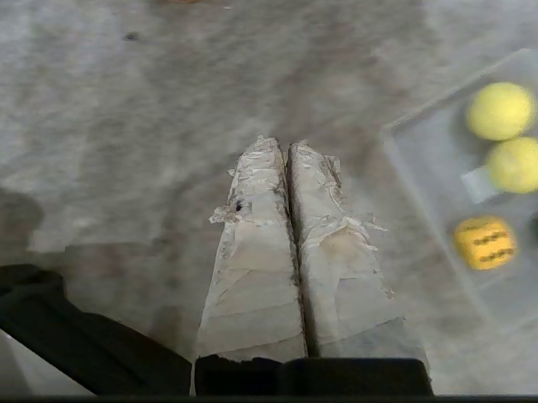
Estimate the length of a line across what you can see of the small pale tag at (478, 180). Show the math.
Actual size ≈ 4.1 cm
Edge pixels: (473, 170), (487, 199)
Apparent size = √((487 - 473)² + (199 - 170)²) = 32 px
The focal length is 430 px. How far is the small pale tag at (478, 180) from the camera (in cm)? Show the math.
Depth = focal length × actual size / apparent size = 430 × 4.1 / 32 = 55.1 cm
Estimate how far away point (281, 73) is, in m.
0.533
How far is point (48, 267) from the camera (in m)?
0.571
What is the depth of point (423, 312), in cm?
54.6
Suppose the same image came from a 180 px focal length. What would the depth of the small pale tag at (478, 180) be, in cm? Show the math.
Depth = focal length × actual size / apparent size = 180 × 4.1 / 32 = 23.1 cm
